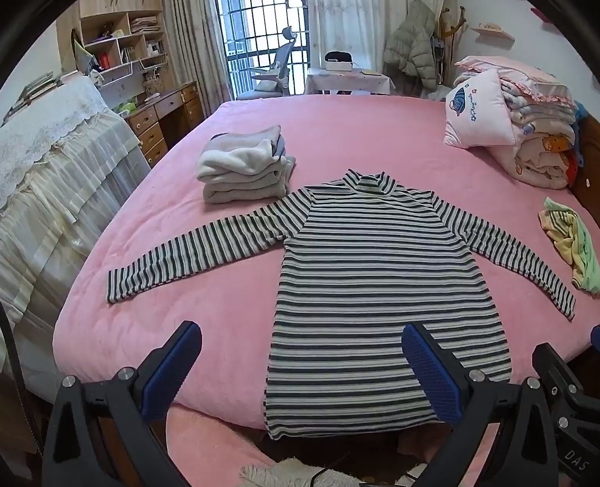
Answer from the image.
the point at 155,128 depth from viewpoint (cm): 145.2
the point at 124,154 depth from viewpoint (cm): 106.9
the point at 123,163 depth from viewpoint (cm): 108.5
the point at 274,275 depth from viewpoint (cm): 44.7
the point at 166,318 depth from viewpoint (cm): 38.9
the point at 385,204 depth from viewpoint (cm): 56.8
